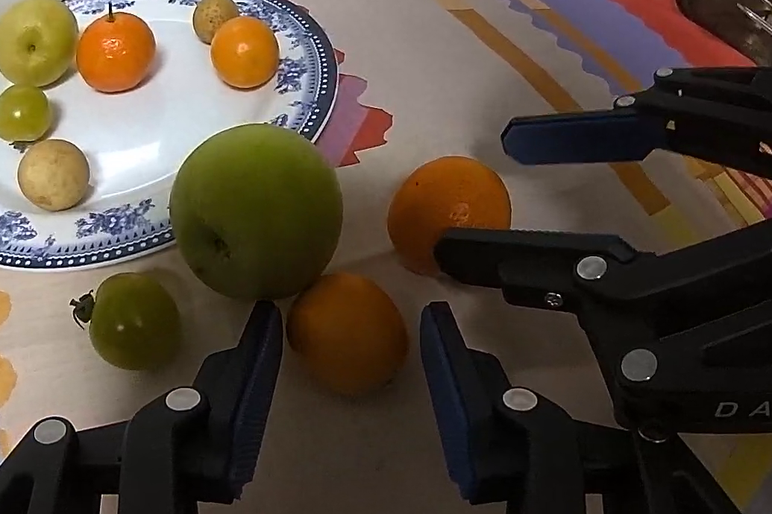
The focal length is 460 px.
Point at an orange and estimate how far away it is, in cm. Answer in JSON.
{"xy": [453, 191], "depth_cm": 13.7}
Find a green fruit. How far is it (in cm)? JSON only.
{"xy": [254, 197], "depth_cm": 10.9}
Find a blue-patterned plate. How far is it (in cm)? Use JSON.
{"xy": [134, 137], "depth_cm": 18.3}
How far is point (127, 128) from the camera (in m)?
0.187
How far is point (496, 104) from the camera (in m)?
0.232
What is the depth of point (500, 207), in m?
0.140
